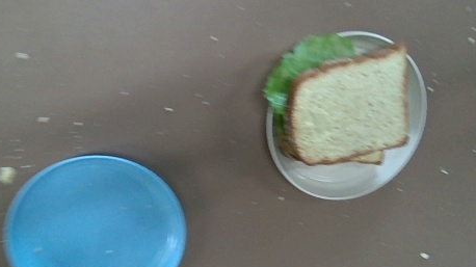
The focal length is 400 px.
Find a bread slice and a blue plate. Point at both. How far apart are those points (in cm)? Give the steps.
Bread slice: pixel (347, 112), depth: about 43.3 cm
Blue plate: pixel (96, 224), depth: about 47.2 cm
Difference in the image plane: about 30.8 cm
Depth difference = 47.2 - 43.3 = 3.9 cm
Distance = sqrt(difference in the image plane^2 + depth difference^2) = sqrt(30.8^2 + 3.9^2) = 31.0 cm
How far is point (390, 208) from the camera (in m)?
0.537
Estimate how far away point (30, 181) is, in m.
0.429
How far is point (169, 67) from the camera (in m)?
0.443
